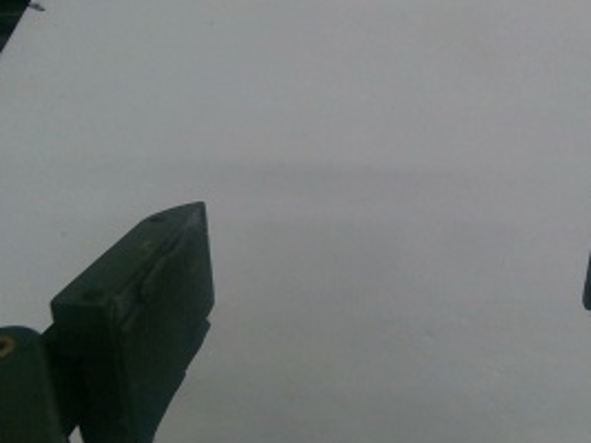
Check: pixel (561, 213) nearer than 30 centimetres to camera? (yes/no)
yes
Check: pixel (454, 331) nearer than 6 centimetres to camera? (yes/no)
no
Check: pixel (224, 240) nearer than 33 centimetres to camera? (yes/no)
yes
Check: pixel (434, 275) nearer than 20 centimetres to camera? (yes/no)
yes
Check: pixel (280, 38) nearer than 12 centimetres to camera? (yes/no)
no
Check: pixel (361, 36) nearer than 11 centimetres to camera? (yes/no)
no
